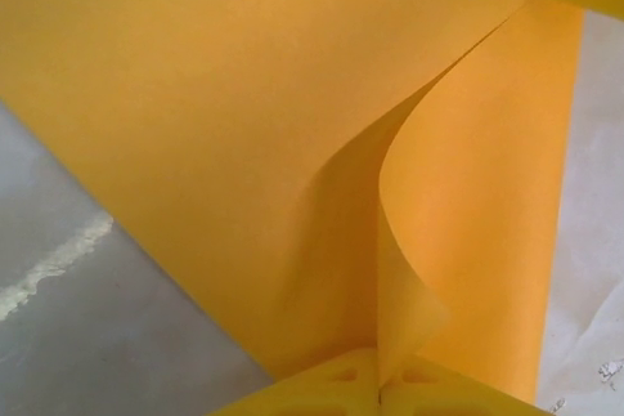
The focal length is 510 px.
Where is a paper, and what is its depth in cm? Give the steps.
Position in the image: (221, 45)
Edges: (37, 135), (564, 135)
Apparent size = 564 - 37 = 527 px
Physical size ≈ 9.0 cm
Distance = focal length × physical size / apparent size = 510 × 9.0 / 527 = 8.7 cm
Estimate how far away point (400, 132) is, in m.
0.089
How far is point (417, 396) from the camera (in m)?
0.072
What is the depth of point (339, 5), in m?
0.084
